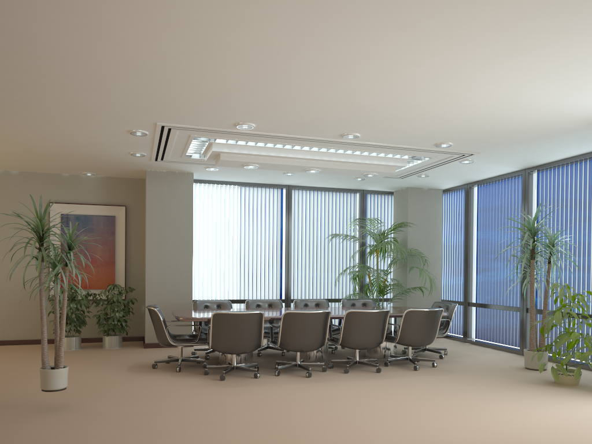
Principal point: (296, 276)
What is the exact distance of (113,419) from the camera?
4.59 metres

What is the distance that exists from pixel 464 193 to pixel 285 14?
24.7 feet

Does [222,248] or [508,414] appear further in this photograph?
[222,248]

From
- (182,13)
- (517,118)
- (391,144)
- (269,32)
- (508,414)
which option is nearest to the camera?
(182,13)

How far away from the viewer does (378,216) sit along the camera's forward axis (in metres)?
10.8

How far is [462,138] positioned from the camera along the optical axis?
6433 millimetres

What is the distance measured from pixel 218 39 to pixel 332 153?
3.75 m

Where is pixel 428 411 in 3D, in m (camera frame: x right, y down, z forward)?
(1.28, 1.31, 4.93)

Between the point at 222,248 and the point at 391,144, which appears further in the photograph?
the point at 222,248

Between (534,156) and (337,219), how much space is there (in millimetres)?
4110

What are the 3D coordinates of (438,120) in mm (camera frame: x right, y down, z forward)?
(1588, -1735, 5680)

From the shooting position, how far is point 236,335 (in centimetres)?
620

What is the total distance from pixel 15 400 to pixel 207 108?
3.60m

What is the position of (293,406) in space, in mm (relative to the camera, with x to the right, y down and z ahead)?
(-20, 1298, 5095)

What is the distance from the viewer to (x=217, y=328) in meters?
6.21

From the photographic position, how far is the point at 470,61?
408cm

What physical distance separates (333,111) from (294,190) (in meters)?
4.91

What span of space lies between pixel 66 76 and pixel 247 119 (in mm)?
1933

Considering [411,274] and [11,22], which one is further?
[411,274]

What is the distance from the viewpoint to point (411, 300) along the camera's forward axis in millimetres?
10235

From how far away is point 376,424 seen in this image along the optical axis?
177 inches

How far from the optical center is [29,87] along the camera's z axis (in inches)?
188

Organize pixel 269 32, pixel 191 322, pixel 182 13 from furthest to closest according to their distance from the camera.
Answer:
pixel 191 322 → pixel 269 32 → pixel 182 13
